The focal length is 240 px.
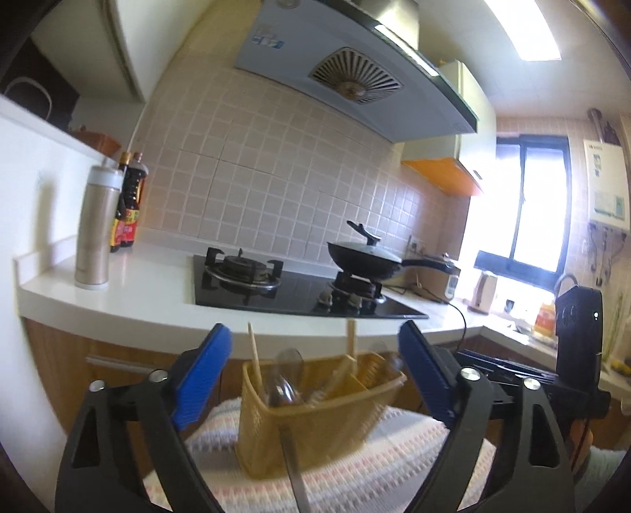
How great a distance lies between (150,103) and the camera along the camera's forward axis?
59.5 cm

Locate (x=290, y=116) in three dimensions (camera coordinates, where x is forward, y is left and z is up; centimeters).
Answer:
(87.3, 10.4, 60.1)

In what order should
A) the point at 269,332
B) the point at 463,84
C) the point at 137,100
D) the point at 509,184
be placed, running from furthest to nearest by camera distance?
1. the point at 509,184
2. the point at 463,84
3. the point at 137,100
4. the point at 269,332

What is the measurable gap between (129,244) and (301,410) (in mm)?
717

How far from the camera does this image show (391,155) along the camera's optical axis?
1162mm

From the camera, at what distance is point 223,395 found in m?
0.365

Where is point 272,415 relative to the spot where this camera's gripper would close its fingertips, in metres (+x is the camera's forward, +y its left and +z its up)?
(0.036, 0.034, -0.090)

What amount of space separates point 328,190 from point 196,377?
1027mm

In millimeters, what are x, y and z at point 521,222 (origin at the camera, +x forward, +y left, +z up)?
(1220, -1436, 271)

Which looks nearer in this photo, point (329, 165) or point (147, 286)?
point (147, 286)

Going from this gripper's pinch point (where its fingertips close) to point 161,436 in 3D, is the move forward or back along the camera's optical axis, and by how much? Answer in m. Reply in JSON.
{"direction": "back", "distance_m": 0.085}

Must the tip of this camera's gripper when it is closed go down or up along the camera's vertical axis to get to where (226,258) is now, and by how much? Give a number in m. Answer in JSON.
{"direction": "up", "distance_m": 0.044}

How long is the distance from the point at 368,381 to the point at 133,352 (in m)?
0.350

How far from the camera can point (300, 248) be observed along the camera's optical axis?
1.036m

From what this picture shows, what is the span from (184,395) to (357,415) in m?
0.214

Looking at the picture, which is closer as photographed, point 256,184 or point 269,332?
point 269,332

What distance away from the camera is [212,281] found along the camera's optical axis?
1.743 feet

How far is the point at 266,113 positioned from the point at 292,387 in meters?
0.954

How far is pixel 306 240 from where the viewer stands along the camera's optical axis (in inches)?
41.02

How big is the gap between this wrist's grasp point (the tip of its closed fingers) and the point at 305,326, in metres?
0.333

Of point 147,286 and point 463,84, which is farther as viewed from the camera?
point 463,84

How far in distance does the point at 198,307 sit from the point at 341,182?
86.9 centimetres

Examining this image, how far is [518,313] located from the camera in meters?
1.145

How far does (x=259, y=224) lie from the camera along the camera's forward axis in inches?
36.53

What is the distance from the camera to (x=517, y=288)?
1.198 m

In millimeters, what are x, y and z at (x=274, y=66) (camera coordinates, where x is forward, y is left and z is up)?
(707, 159, 758)

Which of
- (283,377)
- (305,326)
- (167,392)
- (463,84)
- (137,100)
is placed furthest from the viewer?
(463,84)
